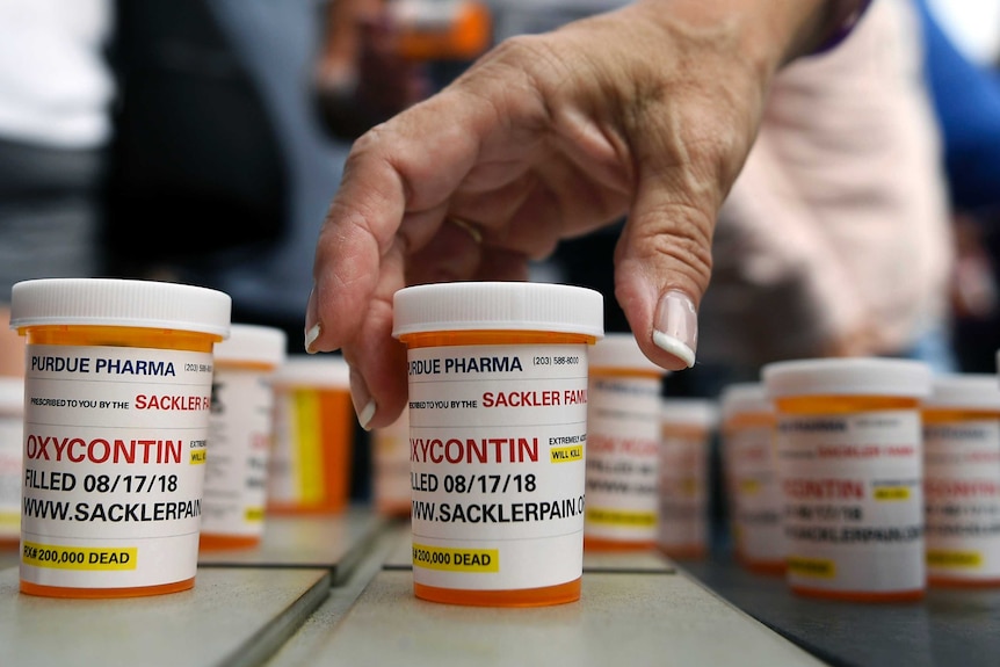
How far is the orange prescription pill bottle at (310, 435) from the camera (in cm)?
39.4
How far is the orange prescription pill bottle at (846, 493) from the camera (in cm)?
24.2
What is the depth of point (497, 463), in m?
0.196
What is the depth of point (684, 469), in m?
0.352
